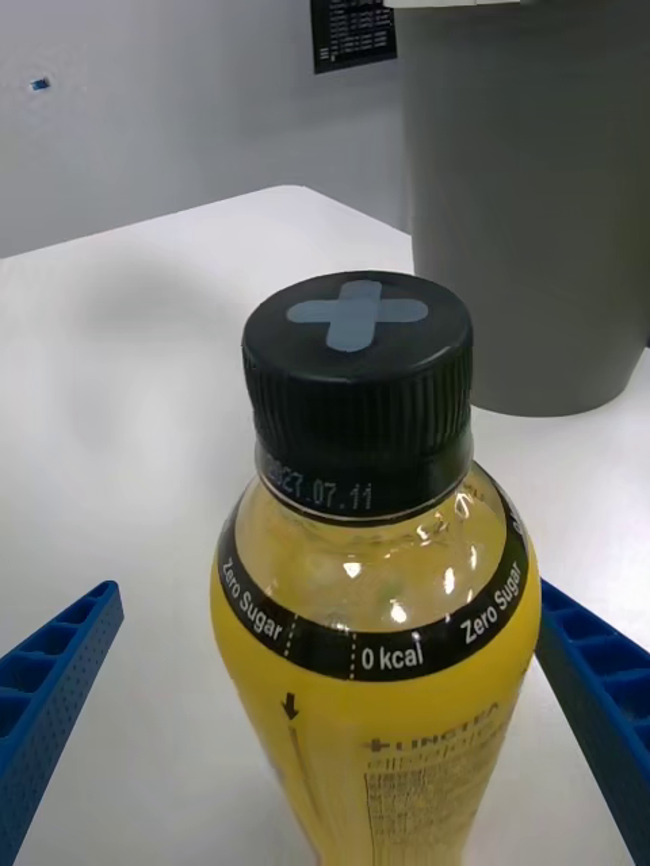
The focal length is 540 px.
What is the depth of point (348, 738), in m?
0.081
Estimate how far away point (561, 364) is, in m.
0.330
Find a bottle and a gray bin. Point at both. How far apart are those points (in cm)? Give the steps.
Bottle: pixel (378, 617), depth ~ 7.7 cm
Gray bin: pixel (531, 164), depth ~ 25.2 cm
Gap across the image ~ 18.2 cm
Depth gap = 25.2 - 7.7 = 17.5 cm
Total distance = sqrt(gap across the image**2 + depth gap**2) = sqrt(18.2**2 + 17.5**2) = 25.2 cm
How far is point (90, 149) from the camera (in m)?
1.360
